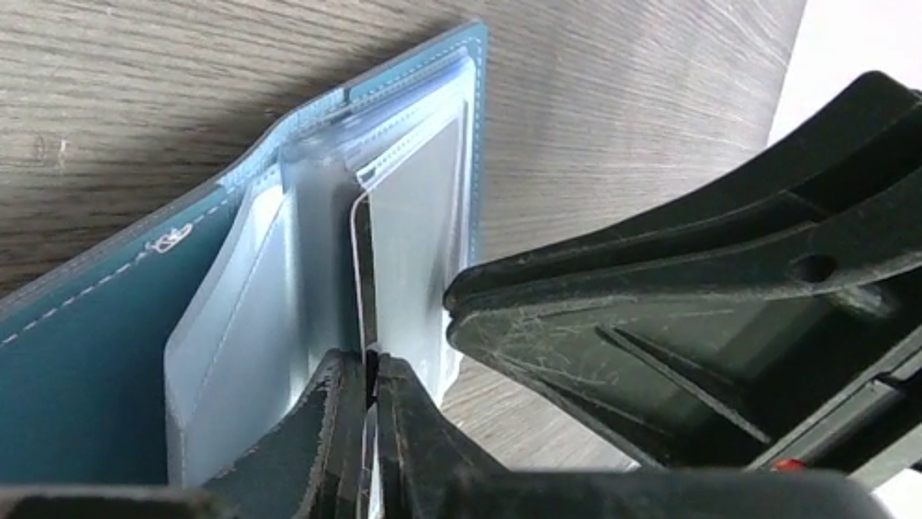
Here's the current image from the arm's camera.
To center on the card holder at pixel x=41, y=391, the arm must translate left.
